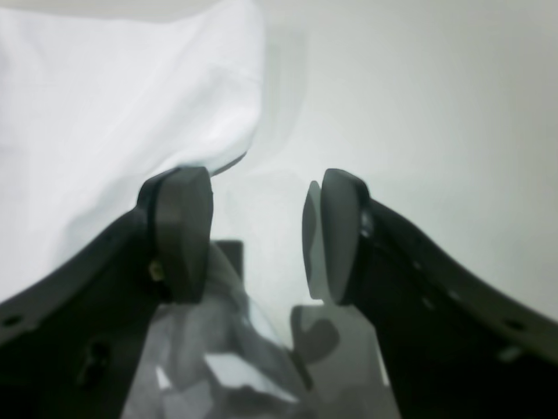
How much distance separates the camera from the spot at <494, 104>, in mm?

About 153 mm.

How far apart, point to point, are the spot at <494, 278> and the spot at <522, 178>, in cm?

About 4.9 cm, straight-line.

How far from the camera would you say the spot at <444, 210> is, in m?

Maybe 0.147 m.

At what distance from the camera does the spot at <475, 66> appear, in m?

The camera is 0.154 m from the spot at <475, 66>.

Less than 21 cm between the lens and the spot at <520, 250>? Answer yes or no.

Yes

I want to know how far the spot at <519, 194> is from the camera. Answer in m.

I'd say 0.149 m.

